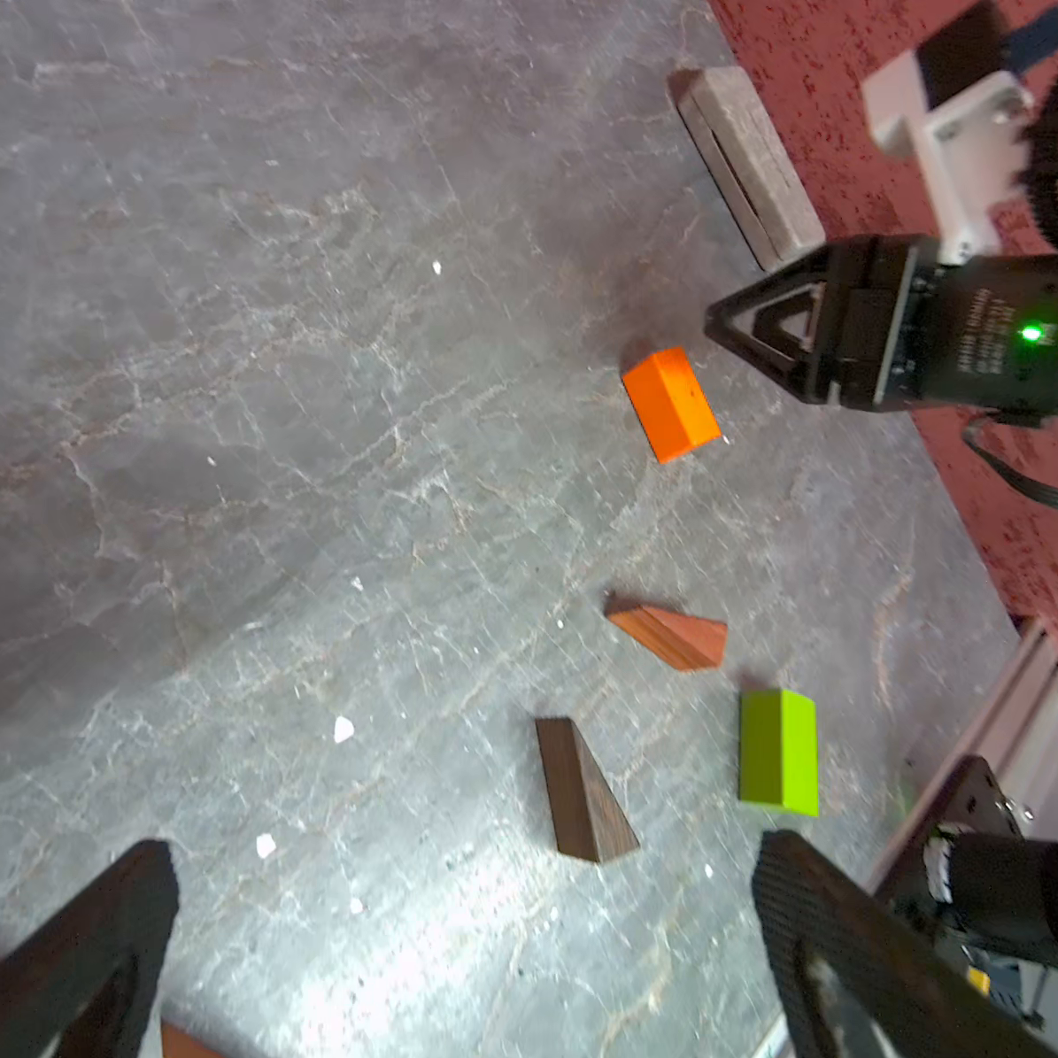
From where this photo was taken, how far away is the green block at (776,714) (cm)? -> Around 34.3cm.
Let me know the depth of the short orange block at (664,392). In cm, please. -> 37.2cm from the camera.
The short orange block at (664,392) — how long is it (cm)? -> 5.9cm, roughly.
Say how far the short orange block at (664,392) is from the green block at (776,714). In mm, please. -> My estimate is 190mm.
